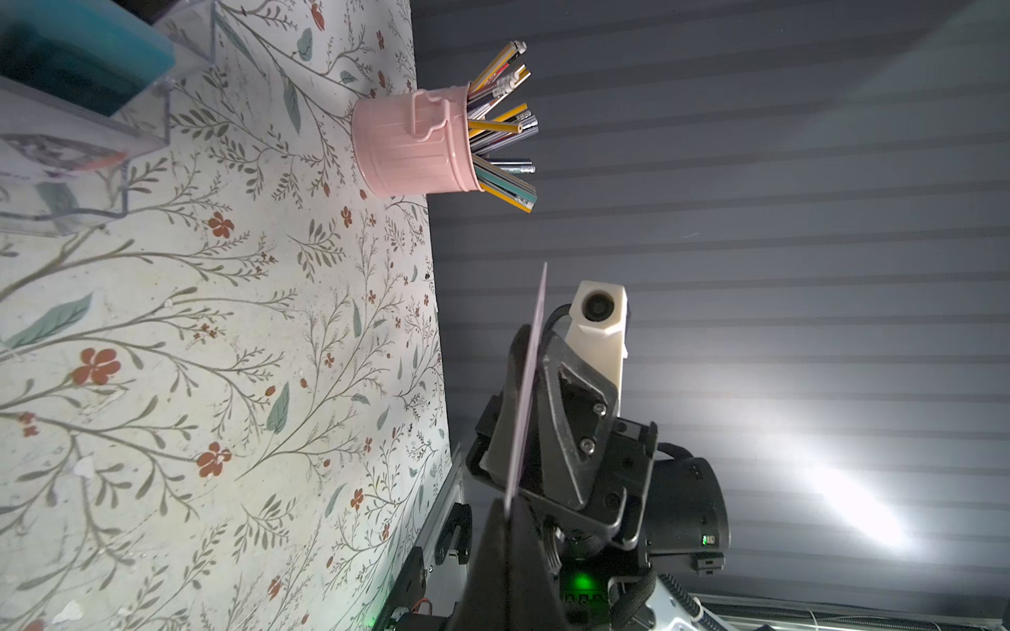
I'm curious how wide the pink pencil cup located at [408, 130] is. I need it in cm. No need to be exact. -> Just about 11 centimetres.
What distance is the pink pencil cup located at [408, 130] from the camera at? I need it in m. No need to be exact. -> 0.33 metres from the camera.
